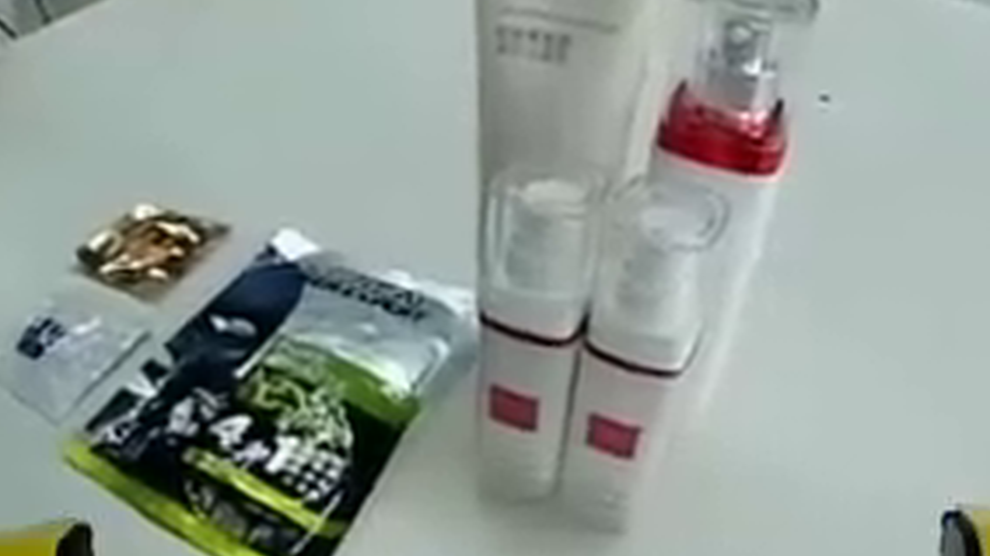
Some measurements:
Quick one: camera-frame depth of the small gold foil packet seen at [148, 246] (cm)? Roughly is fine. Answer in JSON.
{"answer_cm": 35}
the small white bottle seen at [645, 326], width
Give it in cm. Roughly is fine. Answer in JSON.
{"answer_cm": 3}
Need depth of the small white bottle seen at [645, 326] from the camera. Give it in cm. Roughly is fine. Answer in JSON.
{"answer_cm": 18}
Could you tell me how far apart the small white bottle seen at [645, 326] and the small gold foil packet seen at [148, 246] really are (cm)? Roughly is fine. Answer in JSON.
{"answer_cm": 28}
